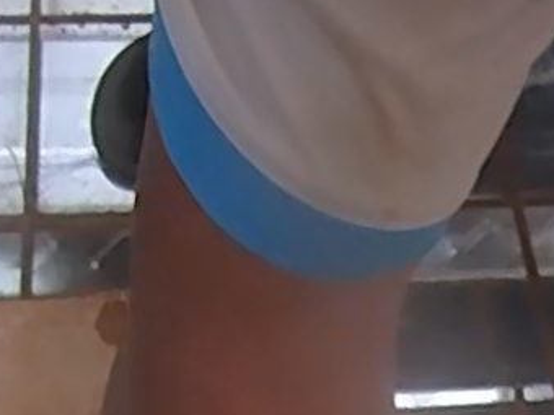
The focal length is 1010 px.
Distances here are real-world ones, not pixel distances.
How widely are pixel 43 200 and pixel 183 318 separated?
1.174ft

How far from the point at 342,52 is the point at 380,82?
10 millimetres

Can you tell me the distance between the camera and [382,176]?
0.227m

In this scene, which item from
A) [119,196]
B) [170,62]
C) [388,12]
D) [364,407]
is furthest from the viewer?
[119,196]

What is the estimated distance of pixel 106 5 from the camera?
0.718 m

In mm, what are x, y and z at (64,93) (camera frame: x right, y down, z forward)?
(-133, -72, 635)

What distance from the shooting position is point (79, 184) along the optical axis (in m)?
0.613

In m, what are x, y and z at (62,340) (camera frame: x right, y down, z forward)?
(-0.105, 0.065, 0.505)

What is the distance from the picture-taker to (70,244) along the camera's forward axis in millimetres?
621

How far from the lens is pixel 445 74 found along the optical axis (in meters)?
0.216

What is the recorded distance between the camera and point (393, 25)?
0.207 metres

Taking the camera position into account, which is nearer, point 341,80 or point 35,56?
point 341,80

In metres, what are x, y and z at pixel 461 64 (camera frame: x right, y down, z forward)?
(0.040, -0.031, 0.216)

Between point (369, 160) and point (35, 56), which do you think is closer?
point (369, 160)

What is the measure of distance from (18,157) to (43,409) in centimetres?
18.2

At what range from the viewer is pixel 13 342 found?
50.2 centimetres

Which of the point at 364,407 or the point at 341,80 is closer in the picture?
the point at 341,80

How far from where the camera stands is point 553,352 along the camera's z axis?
0.644 meters

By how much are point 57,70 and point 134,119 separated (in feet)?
0.222

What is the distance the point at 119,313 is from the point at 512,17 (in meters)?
0.341

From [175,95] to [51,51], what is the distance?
417mm

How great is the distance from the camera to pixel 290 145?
0.740 feet

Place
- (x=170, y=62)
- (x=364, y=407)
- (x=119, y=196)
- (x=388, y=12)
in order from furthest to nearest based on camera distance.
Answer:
1. (x=119, y=196)
2. (x=364, y=407)
3. (x=170, y=62)
4. (x=388, y=12)
